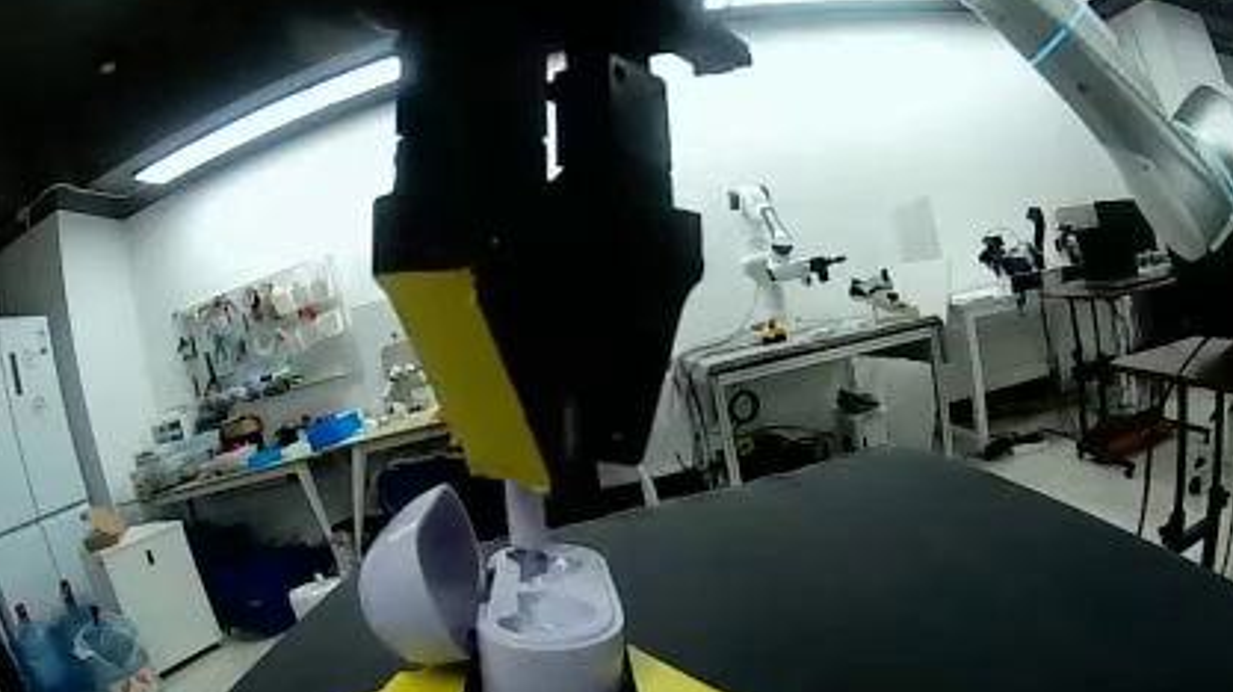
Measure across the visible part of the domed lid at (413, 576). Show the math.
Real span ≈ 2.0 cm
Endpoints: (359, 576), (480, 576)
Span in pixels = 480 − 359 = 121 px
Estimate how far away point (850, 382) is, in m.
2.90
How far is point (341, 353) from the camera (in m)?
3.20
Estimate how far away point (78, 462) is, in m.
2.72
